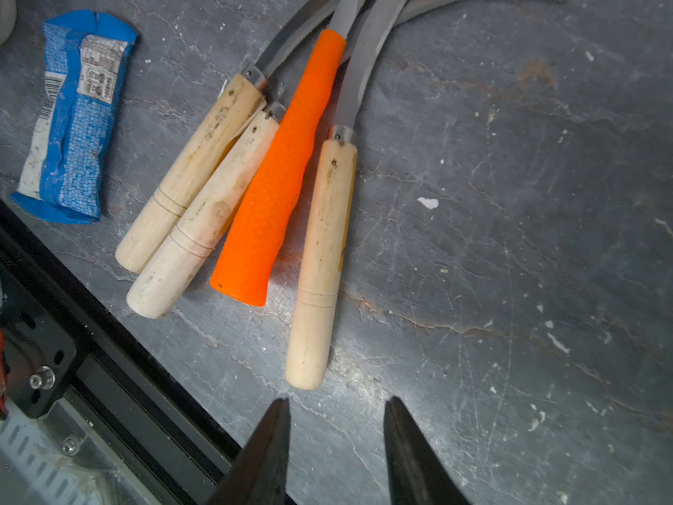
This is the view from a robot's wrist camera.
The picture puts point x=149, y=44 at a depth of 19.1 centimeters.
The actual distance between point x=608, y=140 and point x=149, y=44 is close to 28.2 centimeters.
The distance between the lens and point x=608, y=140 is 14.4 centimeters.
Point x=321, y=454 lies at roughly 17.7 centimeters from the camera.
Point x=662, y=37 and point x=537, y=319 sit about 14.4 centimeters from each other.
The Euclidean distance from point x=235, y=361 to point x=321, y=454 measures 7.7 centimeters.
